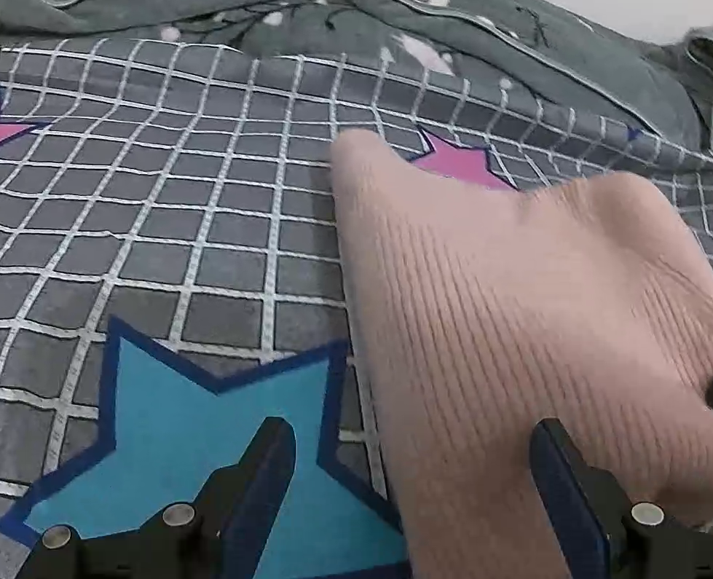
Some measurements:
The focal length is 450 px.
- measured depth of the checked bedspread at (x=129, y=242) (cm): 23.1
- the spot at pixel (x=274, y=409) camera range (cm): 17.3
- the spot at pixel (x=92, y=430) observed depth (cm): 14.6
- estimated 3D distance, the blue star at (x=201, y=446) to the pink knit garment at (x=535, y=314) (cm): 13.2
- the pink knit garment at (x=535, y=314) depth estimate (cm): 15.2
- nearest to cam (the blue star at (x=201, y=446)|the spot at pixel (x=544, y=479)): spot at pixel (x=544, y=479)
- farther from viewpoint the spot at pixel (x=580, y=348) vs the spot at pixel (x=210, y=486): spot at pixel (x=580, y=348)
